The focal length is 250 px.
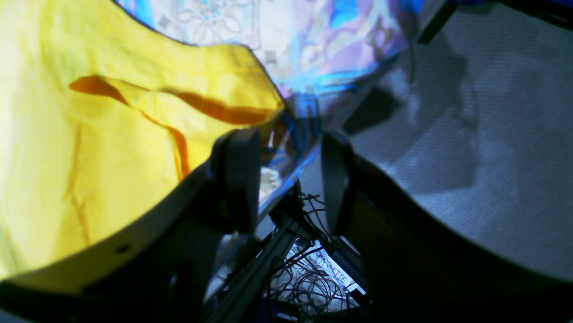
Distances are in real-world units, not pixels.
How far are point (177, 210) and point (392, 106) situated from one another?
0.862 meters

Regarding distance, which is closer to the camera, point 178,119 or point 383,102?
point 178,119

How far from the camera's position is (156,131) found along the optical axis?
16.5cm

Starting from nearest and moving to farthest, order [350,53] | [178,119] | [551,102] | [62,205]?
[350,53], [178,119], [62,205], [551,102]

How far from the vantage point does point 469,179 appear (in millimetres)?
773

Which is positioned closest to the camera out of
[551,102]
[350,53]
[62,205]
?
[350,53]

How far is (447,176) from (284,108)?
838 millimetres

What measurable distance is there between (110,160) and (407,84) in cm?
84.0

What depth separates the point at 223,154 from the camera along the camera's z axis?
0.291 feet

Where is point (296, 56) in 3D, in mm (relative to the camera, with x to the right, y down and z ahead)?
(5, -59, 137)

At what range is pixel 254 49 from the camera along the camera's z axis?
0.144 m

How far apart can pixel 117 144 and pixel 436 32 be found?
899 millimetres

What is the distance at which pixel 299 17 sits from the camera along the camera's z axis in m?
0.133

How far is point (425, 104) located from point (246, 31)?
0.803 m

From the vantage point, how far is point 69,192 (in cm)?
19.8

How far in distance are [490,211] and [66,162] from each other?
1010 millimetres

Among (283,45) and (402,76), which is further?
(402,76)

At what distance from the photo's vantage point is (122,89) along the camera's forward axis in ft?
0.576

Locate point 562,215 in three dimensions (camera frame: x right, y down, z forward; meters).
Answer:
(0.808, 0.156, 0.705)

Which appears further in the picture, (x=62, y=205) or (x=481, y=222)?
(x=481, y=222)

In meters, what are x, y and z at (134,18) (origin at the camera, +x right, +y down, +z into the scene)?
(-0.104, -0.098, 0.167)

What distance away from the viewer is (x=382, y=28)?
0.121m

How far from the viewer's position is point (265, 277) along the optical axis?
1.926 feet
